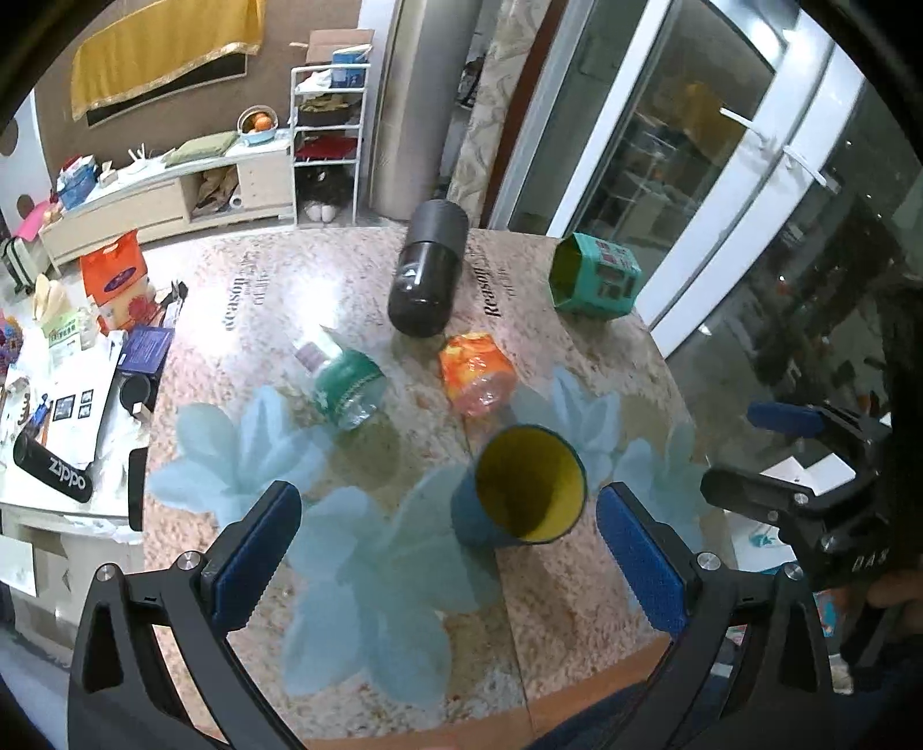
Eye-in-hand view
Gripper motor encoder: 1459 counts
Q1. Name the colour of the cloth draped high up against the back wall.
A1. Golden yellow

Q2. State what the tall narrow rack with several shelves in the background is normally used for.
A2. Storing household items

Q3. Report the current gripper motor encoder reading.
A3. 1459 counts

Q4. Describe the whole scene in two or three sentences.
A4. A dark gripper with blue pads reaches over a speckled, stone-look table printed with pale blue flowers, where a few containers are spread out. A cluttered white surface stands to the left, and glass doors with white frames are on the right. Behind the table are a long low cabinet and a shelf rack holding household items.

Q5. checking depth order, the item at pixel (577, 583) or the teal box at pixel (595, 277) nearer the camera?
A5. The item at pixel (577, 583)

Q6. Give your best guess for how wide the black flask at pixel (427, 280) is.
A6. Approximately 7 cm

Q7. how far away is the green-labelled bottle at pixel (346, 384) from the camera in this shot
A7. Approximately 26 cm

